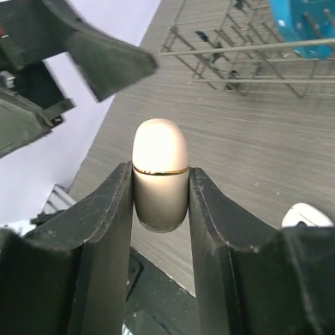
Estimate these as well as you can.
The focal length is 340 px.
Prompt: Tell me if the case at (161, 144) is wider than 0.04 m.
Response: No.

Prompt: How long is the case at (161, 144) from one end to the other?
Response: 0.046 m.

